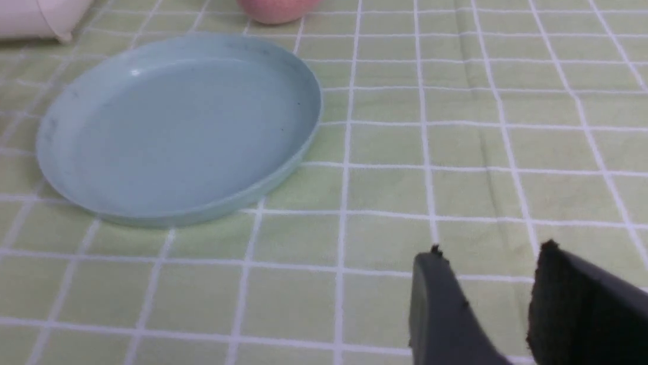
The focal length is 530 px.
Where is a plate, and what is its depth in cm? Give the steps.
Location: (177, 132)
Opposite edges: (38, 162), (322, 100)
Size in the image = √((322 - 38)² + (162 - 100)²) = 291 px
True size ≈ 18.2 cm
Depth = focal length · true size / size in the image = 530 · 18.2 / 291 = 33.1 cm
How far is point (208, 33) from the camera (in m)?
0.463
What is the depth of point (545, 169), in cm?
30.3
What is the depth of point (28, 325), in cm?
26.8
